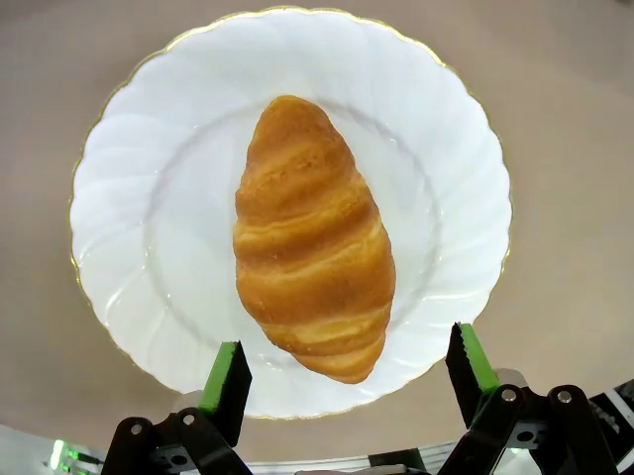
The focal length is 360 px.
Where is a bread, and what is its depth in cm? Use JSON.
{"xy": [311, 238], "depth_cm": 13.3}
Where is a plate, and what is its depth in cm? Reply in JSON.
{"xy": [129, 197], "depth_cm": 14.6}
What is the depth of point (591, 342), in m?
0.267
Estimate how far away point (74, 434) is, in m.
0.236
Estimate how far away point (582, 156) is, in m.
0.176
